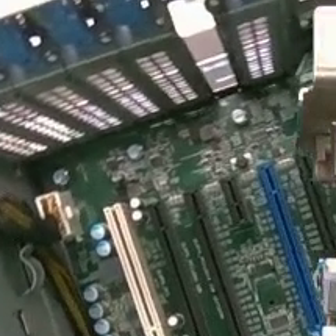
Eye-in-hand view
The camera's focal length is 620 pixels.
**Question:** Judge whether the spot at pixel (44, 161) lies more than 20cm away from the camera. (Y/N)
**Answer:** Y

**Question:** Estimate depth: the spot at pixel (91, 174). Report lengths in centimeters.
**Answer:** Depth: 34.4cm.

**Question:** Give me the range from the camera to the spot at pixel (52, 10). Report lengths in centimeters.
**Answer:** Depth: 22.0cm.

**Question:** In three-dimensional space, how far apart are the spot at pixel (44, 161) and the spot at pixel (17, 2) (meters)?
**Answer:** Estimated: 0.161m.

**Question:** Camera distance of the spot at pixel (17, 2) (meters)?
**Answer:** The spot at pixel (17, 2) sits about 0.197m away.

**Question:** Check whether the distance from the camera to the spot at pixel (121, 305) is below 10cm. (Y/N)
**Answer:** N

